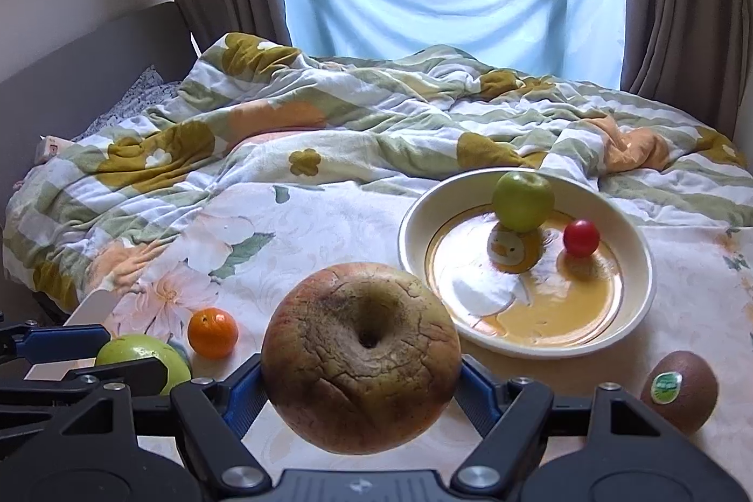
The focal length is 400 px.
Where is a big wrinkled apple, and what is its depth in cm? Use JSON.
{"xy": [361, 353], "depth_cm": 10.5}
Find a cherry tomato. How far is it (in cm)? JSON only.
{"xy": [579, 234], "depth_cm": 27.6}
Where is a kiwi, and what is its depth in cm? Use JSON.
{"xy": [681, 387], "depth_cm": 16.4}
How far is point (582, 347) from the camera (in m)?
0.202
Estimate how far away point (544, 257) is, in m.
0.292
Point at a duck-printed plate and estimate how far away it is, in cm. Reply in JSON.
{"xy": [564, 307], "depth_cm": 25.6}
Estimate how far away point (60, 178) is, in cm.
74.5
